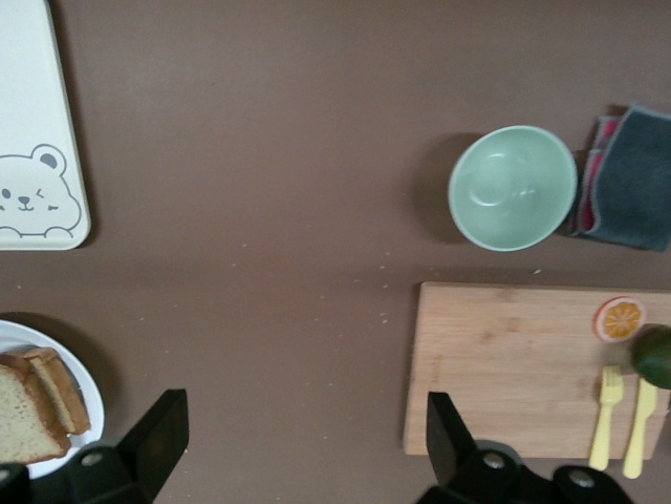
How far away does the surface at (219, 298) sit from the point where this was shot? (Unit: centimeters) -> 47.7 cm from the camera.
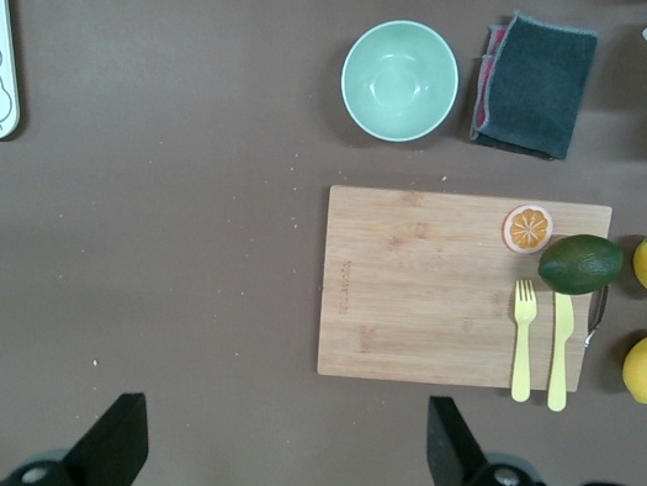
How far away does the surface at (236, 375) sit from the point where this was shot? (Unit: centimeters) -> 62.5 cm from the camera.
